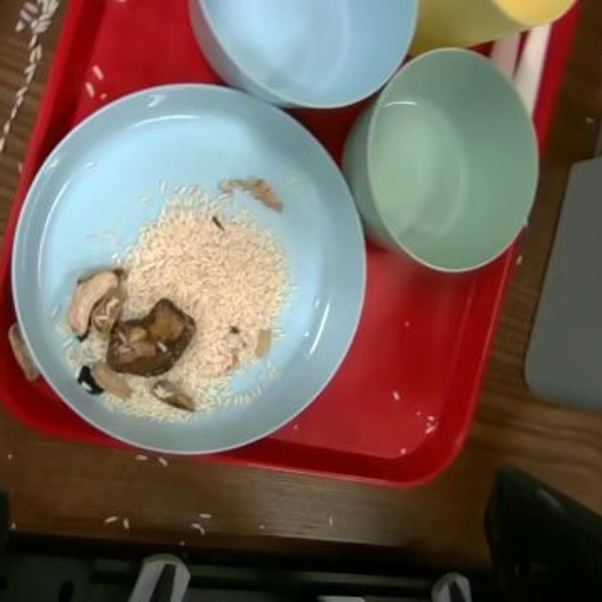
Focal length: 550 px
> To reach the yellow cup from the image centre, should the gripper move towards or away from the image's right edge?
towards
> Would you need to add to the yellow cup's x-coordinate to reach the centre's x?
no
